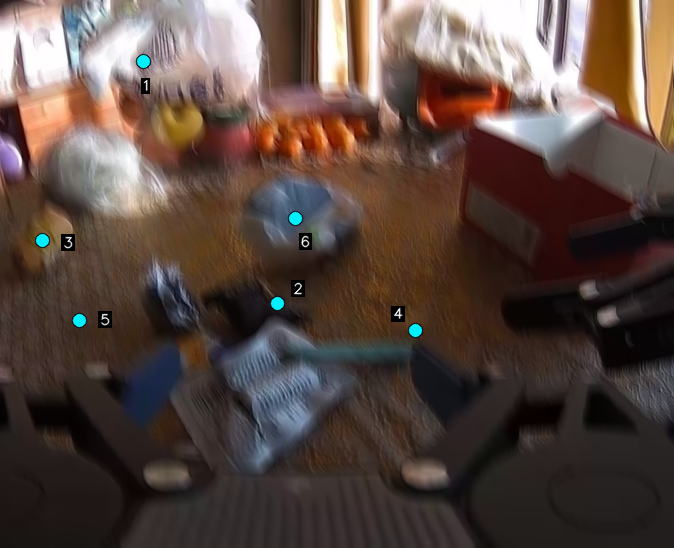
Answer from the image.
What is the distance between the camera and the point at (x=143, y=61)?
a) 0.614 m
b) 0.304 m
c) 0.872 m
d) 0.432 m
d)
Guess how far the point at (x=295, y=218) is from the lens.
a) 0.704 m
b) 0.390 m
b)
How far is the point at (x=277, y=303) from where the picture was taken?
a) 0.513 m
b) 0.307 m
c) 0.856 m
b)
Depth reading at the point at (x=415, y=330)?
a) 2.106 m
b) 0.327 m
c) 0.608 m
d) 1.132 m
b)
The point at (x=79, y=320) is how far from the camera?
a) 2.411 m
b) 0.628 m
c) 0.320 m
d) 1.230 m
c)
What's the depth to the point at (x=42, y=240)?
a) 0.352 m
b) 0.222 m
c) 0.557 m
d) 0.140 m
a)
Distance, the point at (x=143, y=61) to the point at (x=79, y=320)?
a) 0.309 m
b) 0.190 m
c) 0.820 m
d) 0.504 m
a)
